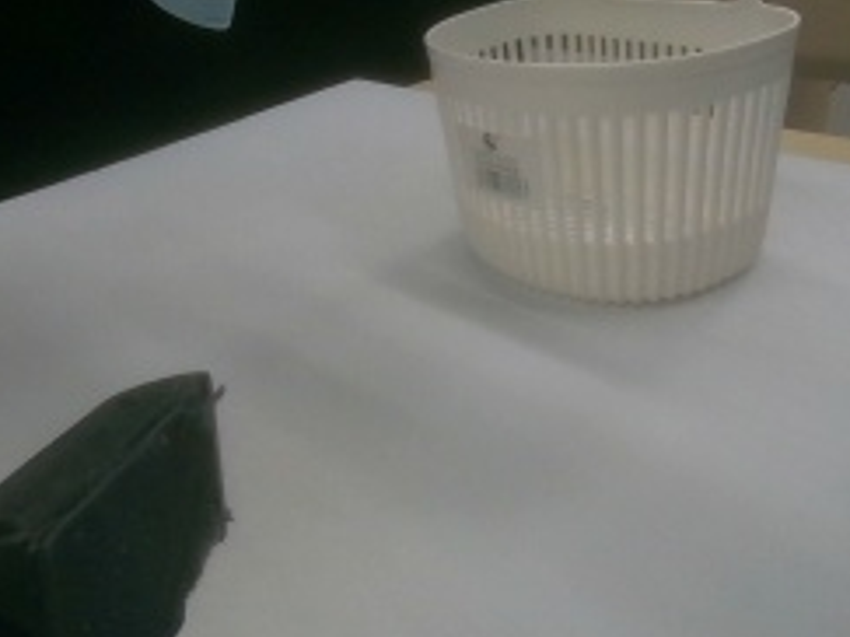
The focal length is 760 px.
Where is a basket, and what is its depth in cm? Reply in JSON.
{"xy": [617, 145], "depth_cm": 28.4}
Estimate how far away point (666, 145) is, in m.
0.283
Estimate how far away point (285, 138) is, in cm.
54.8
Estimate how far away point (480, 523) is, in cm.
23.3
